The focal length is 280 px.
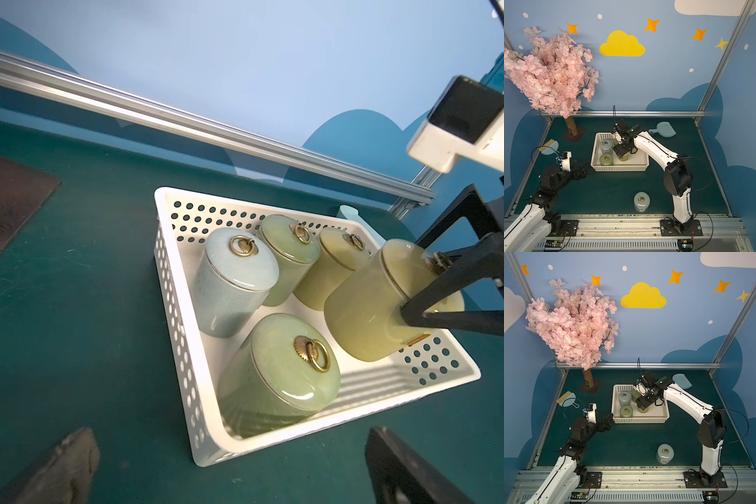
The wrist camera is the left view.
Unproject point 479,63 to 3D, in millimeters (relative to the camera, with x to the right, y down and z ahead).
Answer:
(474, -367, 659)

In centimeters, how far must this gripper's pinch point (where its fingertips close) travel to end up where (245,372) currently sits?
12.4

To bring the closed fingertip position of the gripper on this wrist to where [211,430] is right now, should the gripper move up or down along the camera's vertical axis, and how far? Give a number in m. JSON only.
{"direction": "down", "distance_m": 0.039}

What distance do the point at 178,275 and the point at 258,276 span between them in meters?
0.07

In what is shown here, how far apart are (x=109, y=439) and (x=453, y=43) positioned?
811 millimetres

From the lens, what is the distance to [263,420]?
206 mm

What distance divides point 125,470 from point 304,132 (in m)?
0.59

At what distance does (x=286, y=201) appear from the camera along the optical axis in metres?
0.60

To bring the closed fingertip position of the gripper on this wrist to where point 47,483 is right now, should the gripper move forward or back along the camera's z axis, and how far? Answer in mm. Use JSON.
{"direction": "back", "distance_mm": 21}

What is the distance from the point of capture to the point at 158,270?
308 millimetres

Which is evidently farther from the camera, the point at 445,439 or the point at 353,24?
the point at 353,24

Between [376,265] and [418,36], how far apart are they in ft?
1.75

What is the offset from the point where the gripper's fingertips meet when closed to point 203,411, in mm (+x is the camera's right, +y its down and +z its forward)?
(-22, 32, 68)

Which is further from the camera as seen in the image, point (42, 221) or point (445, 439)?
point (445, 439)

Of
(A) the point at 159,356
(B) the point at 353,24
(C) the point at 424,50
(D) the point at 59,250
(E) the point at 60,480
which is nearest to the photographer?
(E) the point at 60,480

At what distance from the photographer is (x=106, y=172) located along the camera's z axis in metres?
0.41

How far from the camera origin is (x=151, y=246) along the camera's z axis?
34.5cm

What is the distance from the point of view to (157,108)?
16.72 inches

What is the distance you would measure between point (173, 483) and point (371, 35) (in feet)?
2.16

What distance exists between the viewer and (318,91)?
56.0 centimetres

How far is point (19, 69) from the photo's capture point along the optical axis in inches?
13.03

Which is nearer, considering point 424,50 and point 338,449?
point 338,449

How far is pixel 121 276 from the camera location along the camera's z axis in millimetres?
297

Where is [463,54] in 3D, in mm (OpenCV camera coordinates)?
(419, -367, 627)

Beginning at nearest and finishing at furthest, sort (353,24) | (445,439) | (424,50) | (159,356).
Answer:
(159,356)
(445,439)
(353,24)
(424,50)

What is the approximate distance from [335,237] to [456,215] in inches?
5.09

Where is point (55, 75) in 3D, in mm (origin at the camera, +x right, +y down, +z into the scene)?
(-248, -206, 353)
